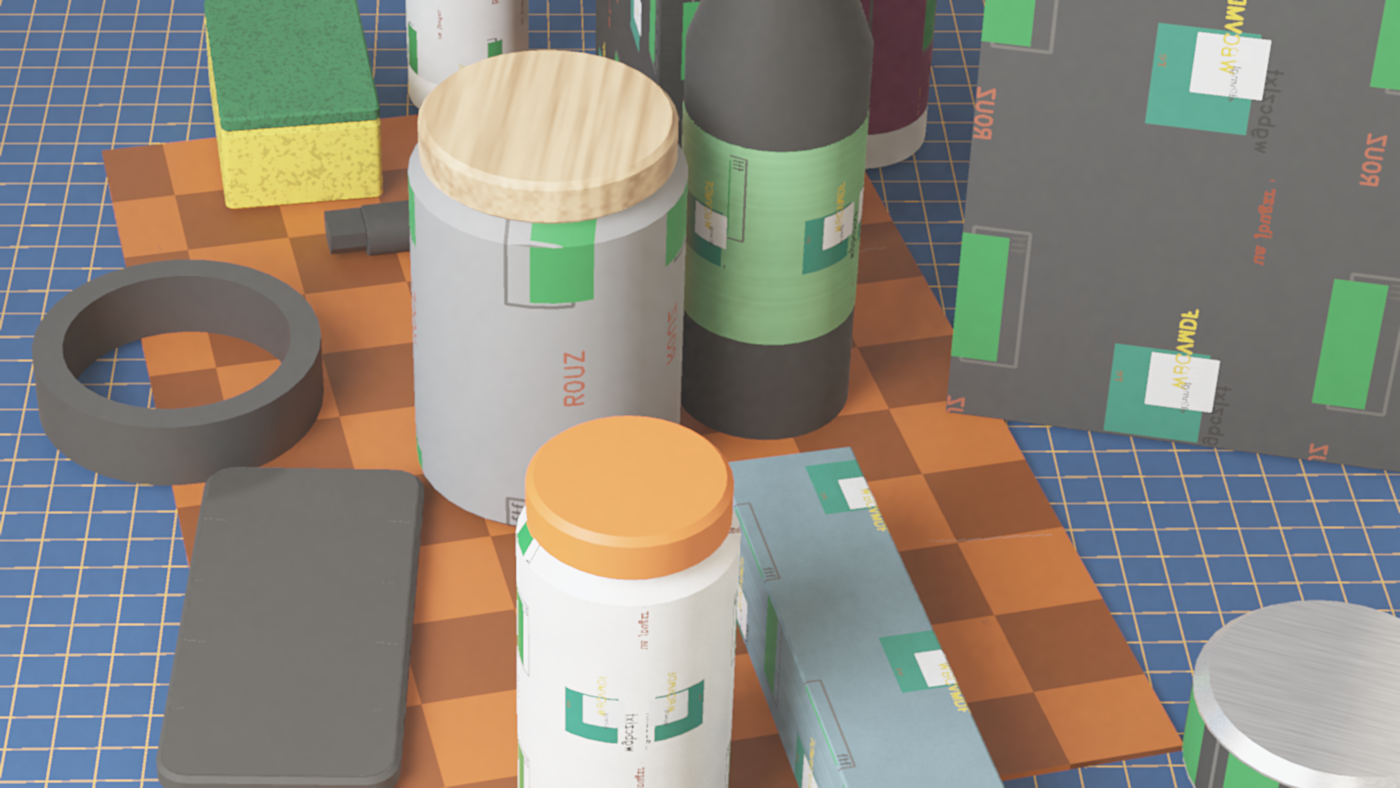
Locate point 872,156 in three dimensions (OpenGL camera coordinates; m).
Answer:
(0.066, 0.090, -1.199)

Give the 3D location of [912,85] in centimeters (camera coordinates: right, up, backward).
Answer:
(8.0, 11.6, -118.9)

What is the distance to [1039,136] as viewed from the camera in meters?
1.009

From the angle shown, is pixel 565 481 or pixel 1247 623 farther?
pixel 1247 623

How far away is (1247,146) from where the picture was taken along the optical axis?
997 millimetres

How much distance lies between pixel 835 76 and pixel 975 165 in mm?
62

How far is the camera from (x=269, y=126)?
3.761 feet

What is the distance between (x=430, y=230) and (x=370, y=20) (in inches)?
13.22

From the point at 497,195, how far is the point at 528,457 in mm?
96

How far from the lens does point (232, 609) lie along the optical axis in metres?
0.976

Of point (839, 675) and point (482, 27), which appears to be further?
point (482, 27)

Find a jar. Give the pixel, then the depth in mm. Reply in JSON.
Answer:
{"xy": [541, 264], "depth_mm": 954}

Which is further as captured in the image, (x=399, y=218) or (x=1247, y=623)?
(x=399, y=218)

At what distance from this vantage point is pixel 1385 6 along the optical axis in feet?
3.149

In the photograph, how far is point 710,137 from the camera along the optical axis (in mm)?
1004

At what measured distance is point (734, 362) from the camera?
104.8 centimetres

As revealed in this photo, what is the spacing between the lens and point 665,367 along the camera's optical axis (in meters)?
1.005

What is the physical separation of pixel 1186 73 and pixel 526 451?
9.38 inches
